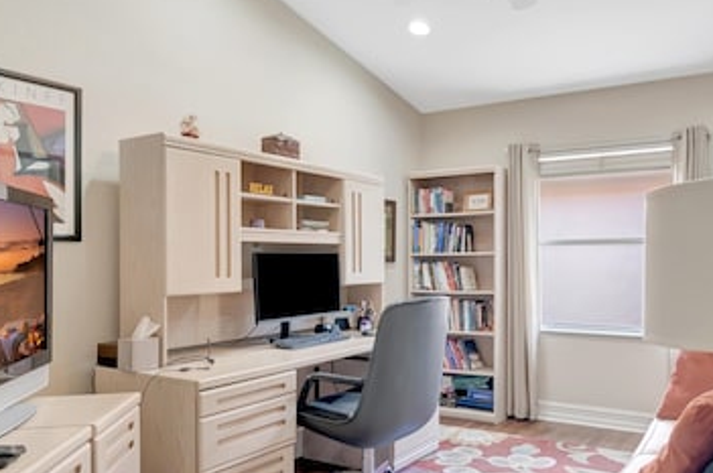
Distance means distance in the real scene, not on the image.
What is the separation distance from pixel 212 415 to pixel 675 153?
3.29 m

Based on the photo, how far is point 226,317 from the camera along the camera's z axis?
3142 millimetres

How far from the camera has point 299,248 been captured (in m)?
3.48

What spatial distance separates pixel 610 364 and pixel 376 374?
2307mm

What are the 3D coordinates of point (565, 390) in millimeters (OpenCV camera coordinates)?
(1614, 1190, 4003)

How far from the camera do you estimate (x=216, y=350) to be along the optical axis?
117 inches

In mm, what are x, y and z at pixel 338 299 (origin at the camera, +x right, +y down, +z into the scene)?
(-84, 395, 3456)

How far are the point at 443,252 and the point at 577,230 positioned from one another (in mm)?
1069

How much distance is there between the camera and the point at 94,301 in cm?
270

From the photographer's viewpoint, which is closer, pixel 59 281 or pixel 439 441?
pixel 59 281

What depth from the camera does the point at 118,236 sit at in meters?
2.81

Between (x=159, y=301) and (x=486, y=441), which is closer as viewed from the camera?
(x=159, y=301)

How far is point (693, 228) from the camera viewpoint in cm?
83

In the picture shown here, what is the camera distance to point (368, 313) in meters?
3.69

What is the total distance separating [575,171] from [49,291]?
3.42m

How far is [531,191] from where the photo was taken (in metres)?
4.16

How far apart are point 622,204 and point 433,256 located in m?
1.53

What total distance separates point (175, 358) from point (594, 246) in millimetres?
2978

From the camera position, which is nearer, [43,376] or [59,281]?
[43,376]

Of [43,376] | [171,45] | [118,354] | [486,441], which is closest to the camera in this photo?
[43,376]

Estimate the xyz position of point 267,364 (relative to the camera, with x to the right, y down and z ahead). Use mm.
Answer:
(-373, 577, 2553)

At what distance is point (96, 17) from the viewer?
2.80 metres

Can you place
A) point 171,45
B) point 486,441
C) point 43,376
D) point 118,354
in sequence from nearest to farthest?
point 43,376, point 118,354, point 171,45, point 486,441
